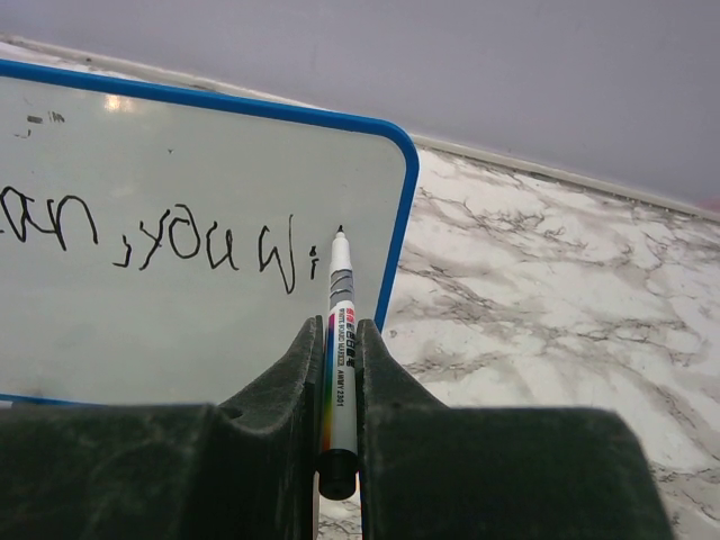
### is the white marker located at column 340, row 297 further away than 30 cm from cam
no

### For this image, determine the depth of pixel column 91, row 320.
approximately 25 cm

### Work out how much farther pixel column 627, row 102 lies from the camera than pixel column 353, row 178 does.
approximately 32 cm

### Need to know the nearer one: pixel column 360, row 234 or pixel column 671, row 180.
pixel column 360, row 234

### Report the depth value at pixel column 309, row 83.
approximately 59 cm

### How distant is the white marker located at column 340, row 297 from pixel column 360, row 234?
approximately 6 cm

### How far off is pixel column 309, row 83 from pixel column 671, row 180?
approximately 50 cm

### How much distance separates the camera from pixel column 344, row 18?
approximately 52 cm

